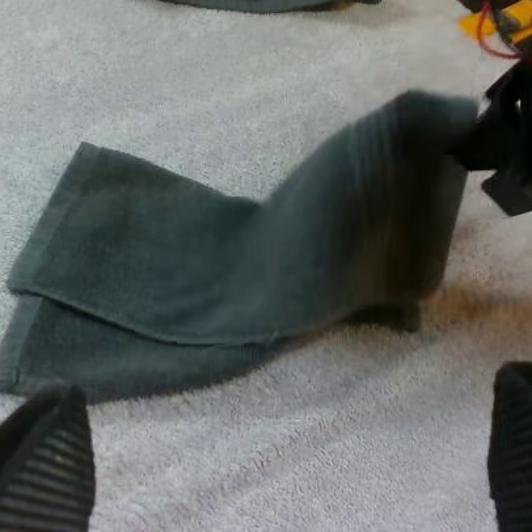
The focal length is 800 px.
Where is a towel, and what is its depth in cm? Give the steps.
Location: (215, 258)
Opposite edges: (7, 286), (457, 214)
Apparent span = sqrt((457 - 7)^2 + (286 - 214)^2) = 456 px
True span ≈ 25.7 cm
Depth = focal length * true span / apparent span = 800 * 25.7 / 456 = 45.1 cm
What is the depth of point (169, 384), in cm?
42.3
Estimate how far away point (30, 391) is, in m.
0.401
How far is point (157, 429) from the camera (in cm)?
40.6
